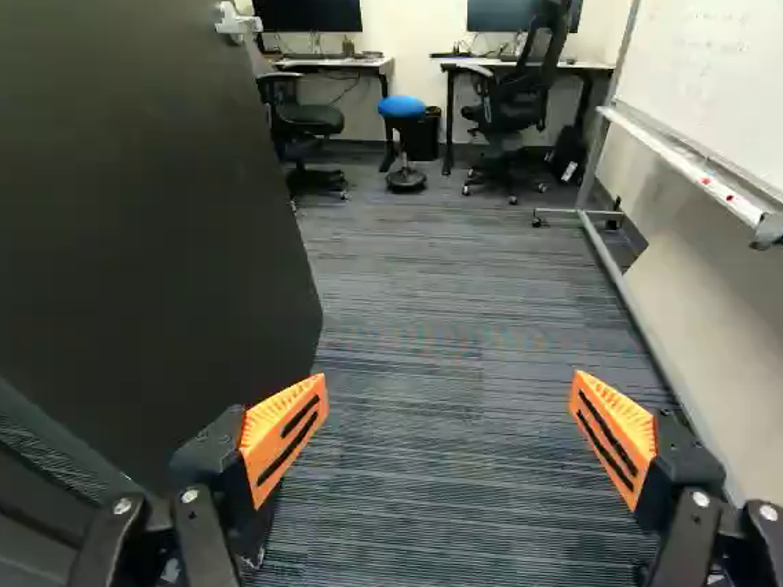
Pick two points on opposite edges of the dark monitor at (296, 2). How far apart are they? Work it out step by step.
True size: about 80.4 cm
Edges: (252, 2), (359, 2)
Apparent size = 359 - 252 = 107 px
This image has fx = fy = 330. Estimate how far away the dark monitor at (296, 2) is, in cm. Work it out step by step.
Depth = focal length * true size / apparent size = 330 * 80.4 / 107 = 248.0 cm
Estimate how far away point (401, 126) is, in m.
2.344
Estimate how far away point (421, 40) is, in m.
2.689
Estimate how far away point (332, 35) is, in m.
2.685
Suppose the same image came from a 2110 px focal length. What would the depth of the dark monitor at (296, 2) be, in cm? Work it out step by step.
Depth = focal length * true size / apparent size = 2110 * 80.4 / 107 = 1585.5 cm
